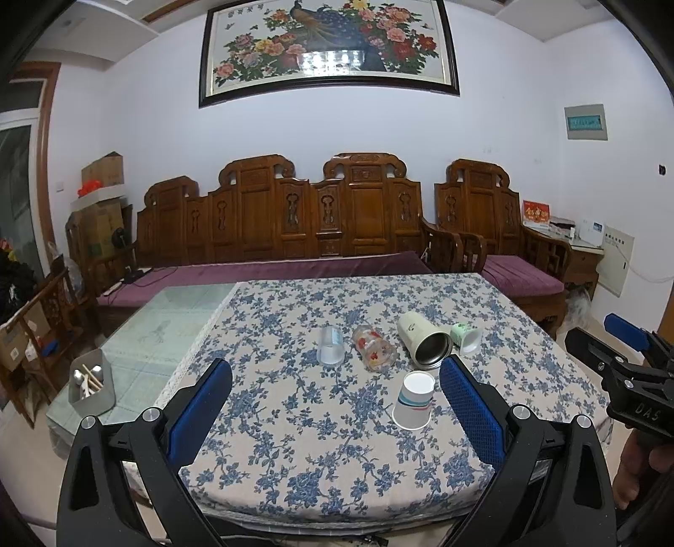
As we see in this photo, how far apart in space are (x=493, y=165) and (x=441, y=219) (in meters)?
0.599

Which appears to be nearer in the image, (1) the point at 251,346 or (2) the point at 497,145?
(1) the point at 251,346

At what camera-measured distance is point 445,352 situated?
0.509 metres

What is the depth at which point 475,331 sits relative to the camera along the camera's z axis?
0.530m

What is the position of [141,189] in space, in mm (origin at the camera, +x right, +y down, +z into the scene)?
(-1562, -775, 1532)

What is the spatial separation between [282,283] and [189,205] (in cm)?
117.2

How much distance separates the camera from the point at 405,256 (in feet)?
4.935

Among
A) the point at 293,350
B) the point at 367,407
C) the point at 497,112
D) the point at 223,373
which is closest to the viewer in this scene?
the point at 223,373

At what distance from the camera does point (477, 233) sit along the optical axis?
5.095 feet

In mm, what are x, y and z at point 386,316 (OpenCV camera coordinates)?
(141, 85, 714)

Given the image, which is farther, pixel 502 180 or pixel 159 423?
pixel 502 180

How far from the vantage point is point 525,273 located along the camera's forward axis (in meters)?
1.171

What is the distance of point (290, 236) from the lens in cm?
158.4

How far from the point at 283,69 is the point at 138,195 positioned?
4.807 ft

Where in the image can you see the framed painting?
(328, 46)

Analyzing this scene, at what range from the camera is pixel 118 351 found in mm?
549

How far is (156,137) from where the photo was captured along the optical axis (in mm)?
1380

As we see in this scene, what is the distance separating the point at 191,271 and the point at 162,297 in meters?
0.628
